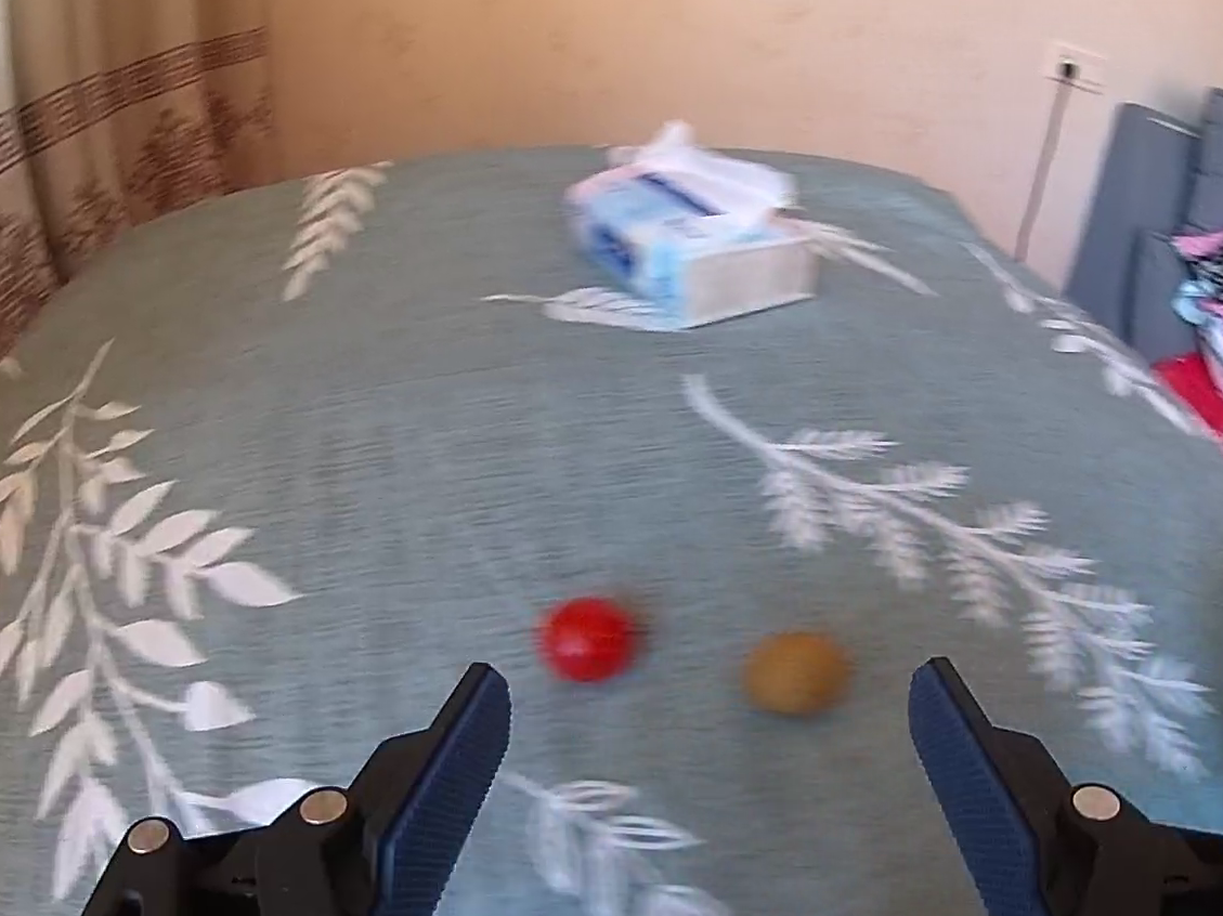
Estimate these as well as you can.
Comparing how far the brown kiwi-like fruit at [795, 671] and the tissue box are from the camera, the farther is the tissue box.
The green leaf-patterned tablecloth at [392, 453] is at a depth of 256 mm.
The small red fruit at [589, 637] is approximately 31 mm in width.
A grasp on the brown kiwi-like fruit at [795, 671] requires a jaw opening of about 32 mm.
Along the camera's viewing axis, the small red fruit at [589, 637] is 187 mm out.
